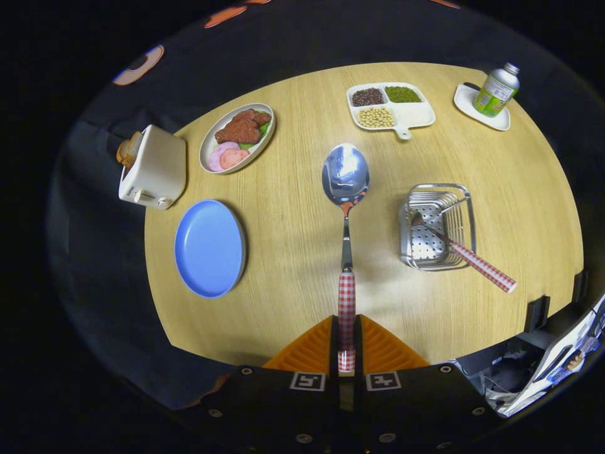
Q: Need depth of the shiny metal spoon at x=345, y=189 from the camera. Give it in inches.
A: 6.4 in
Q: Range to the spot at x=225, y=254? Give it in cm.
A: 37.4 cm
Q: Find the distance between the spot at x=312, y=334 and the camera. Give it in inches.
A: 4.3 in
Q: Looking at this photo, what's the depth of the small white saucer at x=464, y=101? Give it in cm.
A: 25.8 cm
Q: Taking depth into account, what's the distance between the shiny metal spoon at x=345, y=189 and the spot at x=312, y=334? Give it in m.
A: 0.126 m
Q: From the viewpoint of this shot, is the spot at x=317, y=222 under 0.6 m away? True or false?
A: True
